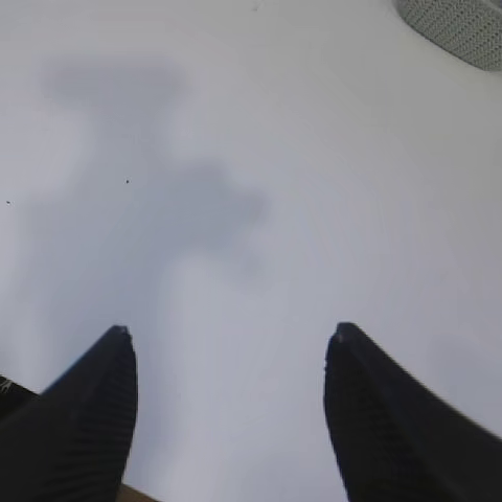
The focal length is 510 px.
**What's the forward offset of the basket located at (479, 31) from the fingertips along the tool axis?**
32.2cm.

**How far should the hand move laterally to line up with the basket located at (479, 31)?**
19.9cm to the right.

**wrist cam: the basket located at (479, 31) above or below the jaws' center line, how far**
4.8cm up.

